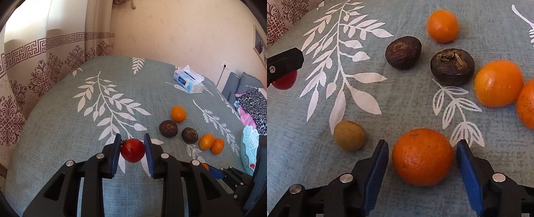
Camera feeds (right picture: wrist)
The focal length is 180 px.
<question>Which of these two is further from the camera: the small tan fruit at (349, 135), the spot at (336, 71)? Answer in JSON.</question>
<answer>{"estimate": "spot at (336, 71)"}</answer>
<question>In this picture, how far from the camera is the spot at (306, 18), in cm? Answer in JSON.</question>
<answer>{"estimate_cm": 36.8}</answer>
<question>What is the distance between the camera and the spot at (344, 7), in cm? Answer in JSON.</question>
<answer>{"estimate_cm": 34.0}</answer>
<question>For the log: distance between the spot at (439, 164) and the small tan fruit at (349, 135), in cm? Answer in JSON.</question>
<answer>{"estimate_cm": 7.2}</answer>
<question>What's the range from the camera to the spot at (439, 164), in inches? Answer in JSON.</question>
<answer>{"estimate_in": 3.8}</answer>
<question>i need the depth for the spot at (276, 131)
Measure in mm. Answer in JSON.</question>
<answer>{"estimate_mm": 184}</answer>
